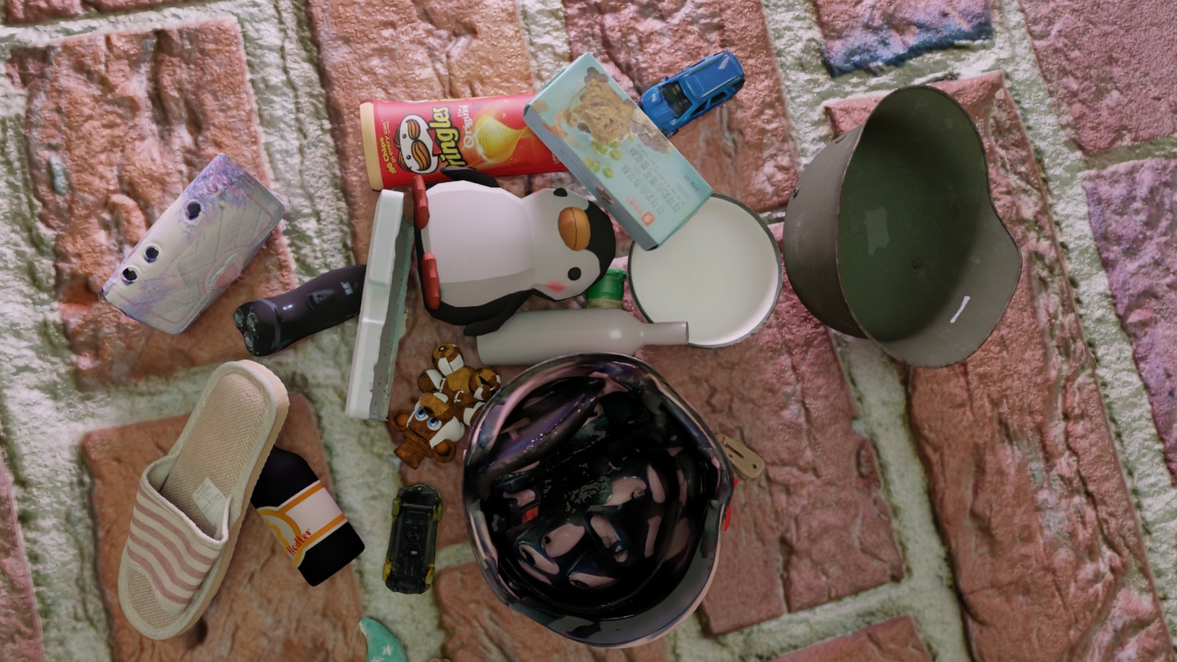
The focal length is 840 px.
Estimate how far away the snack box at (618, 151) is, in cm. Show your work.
Edge pixels: (549, 81), (682, 226)
Physical span across the view ≈ 18.0 cm
Apparent span = √((682 − 549)² + (226 − 81)²) = 197 px
Distance = focal length × physical span ÷ apparent span = 840 × 18.0 ÷ 197 = 76.8 cm
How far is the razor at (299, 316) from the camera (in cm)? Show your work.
Edge pixels: (235, 324), (365, 275)
Physical span across the view ≈ 13.0 cm
Apparent span = √((365 − 235)² + (324 − 275)²) = 139 px
Distance = focal length × physical span ÷ apparent span = 840 × 13.0 ÷ 139 = 78.6 cm
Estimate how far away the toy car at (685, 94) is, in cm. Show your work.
Edge pixels: (649, 119), (739, 61)
Physical span across the view ≈ 11.0 cm
Apparent span = √((739 − 649)² + (119 − 61)²) = 107 px
Distance = focal length × physical span ÷ apparent span = 840 × 11.0 ÷ 107 = 86.4 cm
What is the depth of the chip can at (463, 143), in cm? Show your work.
Edge pixels: (369, 186), (564, 166)
Physical span across the view ≈ 19.0 cm
Apparent span = √((564 − 369)² + (186 − 166)²) = 196 px
Distance = focal length × physical span ÷ apparent span = 840 × 19.0 ÷ 196 = 81.4 cm
